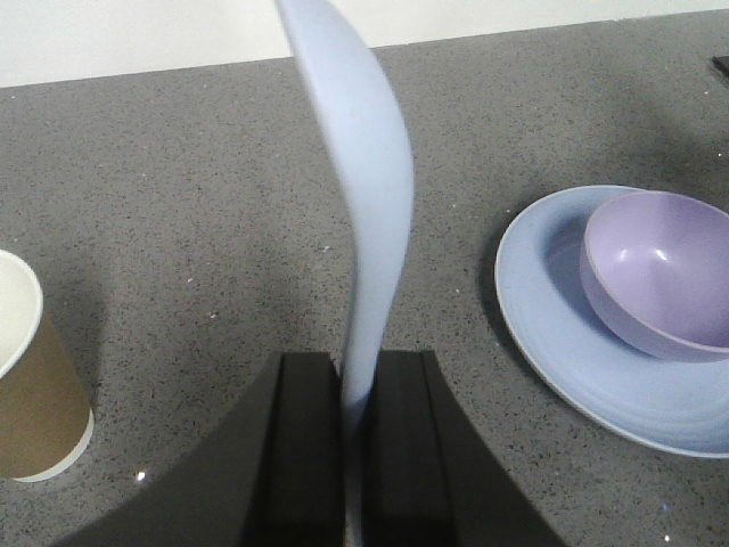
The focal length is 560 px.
Operator: Calculate the distance from the spot at pixel x=555, y=64 to the spot at pixel x=570, y=385. (in cm) Digits only.
Robot: 40.4
Operator: Please report the distance between the lens and the spot at pixel x=570, y=385. (in cm) Digits only.
Robot: 37.4
Operator: Depth reading at the spot at pixel x=254, y=223 (cm)? Digits only.
Robot: 46.5
Operator: Camera-to-spot at pixel x=711, y=437 range (cm)? Digits only.
Robot: 35.6
Operator: Give the depth of the spot at pixel x=555, y=64 relative to the camera. (in cm) Digits only.
Robot: 63.4
Operator: Need depth of the spot at pixel x=95, y=311 from the camera. (in cm) Digits only.
Robot: 40.8
Operator: How far into the scene is the spot at pixel x=523, y=120, counting from the camera (cm)? Digits only.
Robot: 56.8
